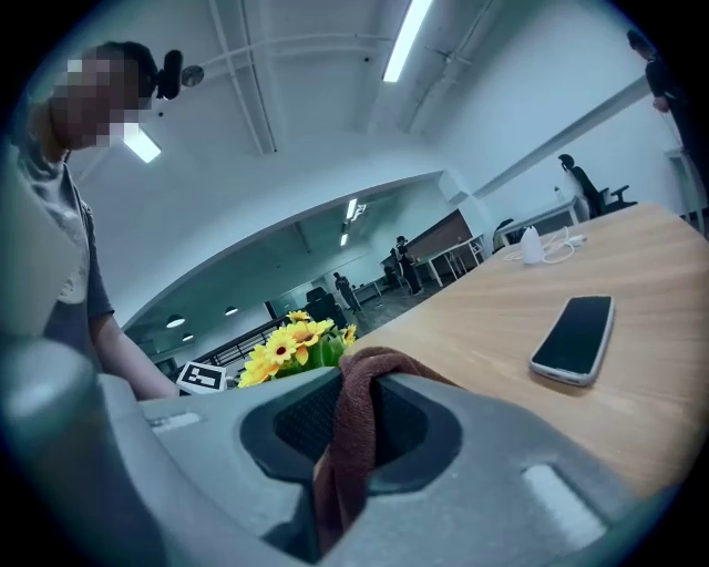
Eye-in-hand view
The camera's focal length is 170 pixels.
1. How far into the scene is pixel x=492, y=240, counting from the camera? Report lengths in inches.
Approx. 97.5 in.
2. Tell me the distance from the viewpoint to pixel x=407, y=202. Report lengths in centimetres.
Approx. 418.0 cm.
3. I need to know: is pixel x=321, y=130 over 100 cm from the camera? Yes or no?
Yes.
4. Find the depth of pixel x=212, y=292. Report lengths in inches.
Approx. 160.0 in.
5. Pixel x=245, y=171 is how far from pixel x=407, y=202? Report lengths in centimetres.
Approx. 380.9 cm.
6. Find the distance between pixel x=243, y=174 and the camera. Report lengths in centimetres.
Approx. 194.7 cm.
